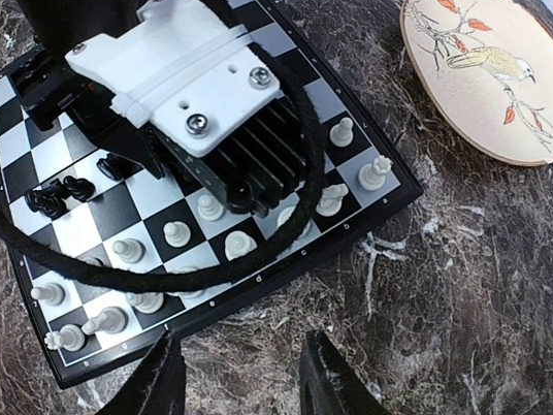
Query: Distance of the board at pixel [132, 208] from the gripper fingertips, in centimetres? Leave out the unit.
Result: 15.1
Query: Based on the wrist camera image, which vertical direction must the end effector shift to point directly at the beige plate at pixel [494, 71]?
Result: up
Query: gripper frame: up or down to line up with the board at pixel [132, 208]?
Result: down
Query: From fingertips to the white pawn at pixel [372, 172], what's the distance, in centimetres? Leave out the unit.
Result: 15.4
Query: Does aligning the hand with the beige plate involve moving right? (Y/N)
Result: Y
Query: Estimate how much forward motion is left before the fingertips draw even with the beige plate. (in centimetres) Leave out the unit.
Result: 20.3
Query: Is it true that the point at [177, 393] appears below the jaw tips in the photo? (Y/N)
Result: Y
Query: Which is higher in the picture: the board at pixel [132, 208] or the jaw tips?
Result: the board at pixel [132, 208]
